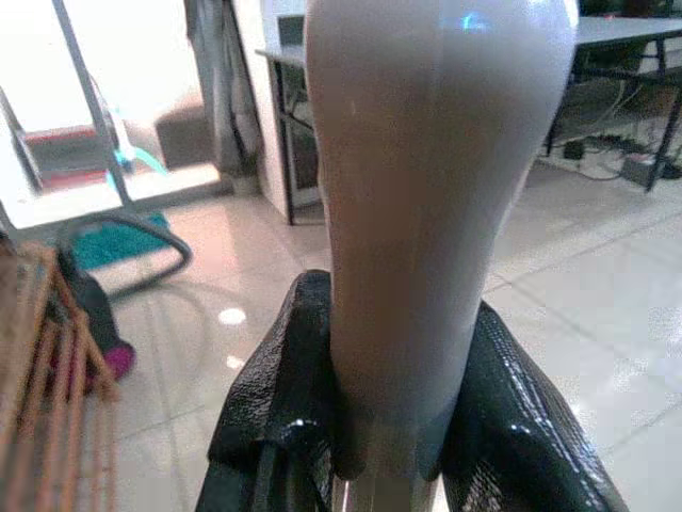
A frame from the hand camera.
The scene depth at the spot at pixel (401, 476) is 2.7 inches.
The vector from the spot at pixel (401, 476) to the spot at pixel (417, 405) has a length of 0.7 inches.
Measured from the camera, the spot at pixel (417, 405) is 2.4 inches away.
The spot at pixel (86, 91) sits deeper in the scene than the spot at pixel (477, 363), by 59.8 inches.
Measured from the camera, the spot at pixel (99, 345) is 40.1 inches away.
The z-distance from the camera to the spot at pixel (432, 424) is 2.5 inches.
